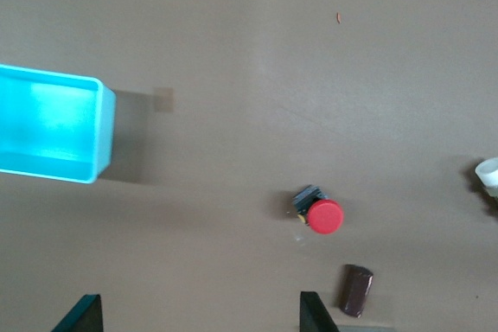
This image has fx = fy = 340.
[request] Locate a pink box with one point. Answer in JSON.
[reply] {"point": null}
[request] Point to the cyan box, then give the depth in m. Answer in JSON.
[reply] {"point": [32, 123], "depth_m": 0.404}
